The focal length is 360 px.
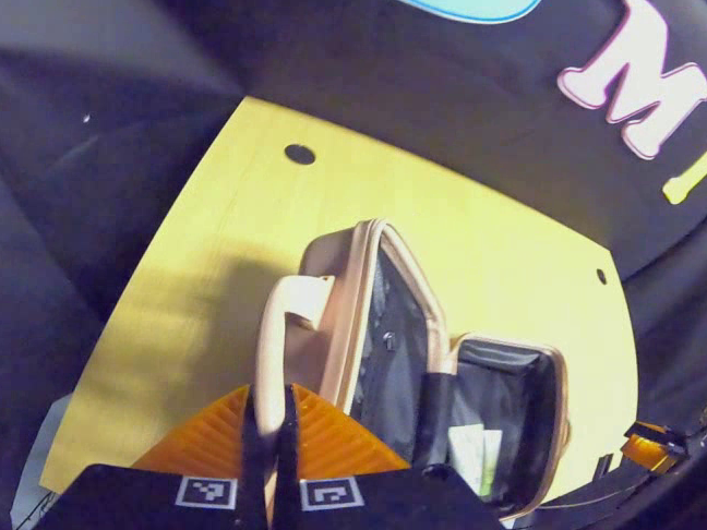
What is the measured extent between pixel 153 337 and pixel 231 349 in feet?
0.266

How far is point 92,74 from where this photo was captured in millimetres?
331

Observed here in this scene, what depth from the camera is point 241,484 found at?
69mm

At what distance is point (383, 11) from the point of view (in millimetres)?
364

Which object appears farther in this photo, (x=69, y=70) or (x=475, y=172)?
(x=475, y=172)

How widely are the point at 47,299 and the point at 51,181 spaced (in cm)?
24.6

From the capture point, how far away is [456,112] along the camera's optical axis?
0.546 meters

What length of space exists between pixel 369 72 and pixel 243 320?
0.463 meters

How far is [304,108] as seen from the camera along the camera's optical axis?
1.892 feet

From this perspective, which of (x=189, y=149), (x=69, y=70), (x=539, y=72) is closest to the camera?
(x=69, y=70)

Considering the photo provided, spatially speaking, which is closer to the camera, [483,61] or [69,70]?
[69,70]

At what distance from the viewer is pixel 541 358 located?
0.439 metres

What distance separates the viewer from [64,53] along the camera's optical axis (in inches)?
10.57

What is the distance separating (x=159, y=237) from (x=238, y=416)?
323 mm

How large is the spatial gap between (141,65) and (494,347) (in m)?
0.696

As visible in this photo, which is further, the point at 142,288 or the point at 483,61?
the point at 483,61

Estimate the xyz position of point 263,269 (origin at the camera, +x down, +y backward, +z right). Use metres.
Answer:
(0.007, -0.396, -0.104)

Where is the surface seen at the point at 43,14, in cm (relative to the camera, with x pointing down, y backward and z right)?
(-37.3, -19.4, -38.1)

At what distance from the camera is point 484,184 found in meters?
0.718

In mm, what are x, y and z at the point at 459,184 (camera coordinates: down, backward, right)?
(-183, -699, 231)

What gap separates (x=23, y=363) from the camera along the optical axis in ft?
1.399

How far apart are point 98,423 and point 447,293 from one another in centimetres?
48.5

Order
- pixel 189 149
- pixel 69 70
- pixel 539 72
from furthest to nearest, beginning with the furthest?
pixel 189 149 → pixel 539 72 → pixel 69 70
